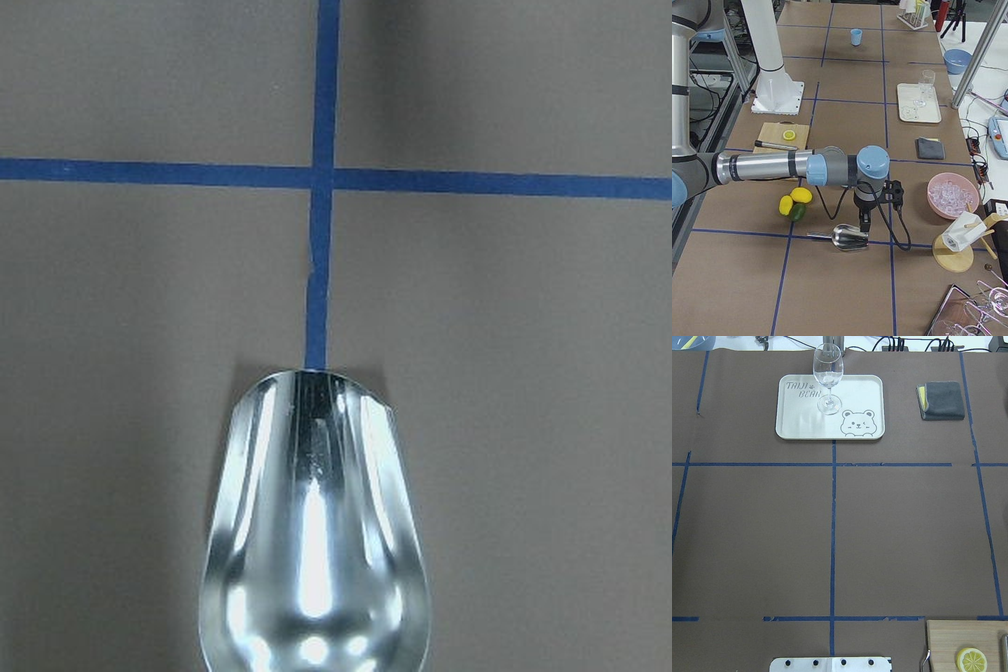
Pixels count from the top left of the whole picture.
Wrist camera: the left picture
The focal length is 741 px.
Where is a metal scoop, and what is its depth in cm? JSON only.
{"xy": [315, 542], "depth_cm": 32.2}
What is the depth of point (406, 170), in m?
0.346
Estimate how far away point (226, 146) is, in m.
0.346
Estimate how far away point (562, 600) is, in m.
0.350
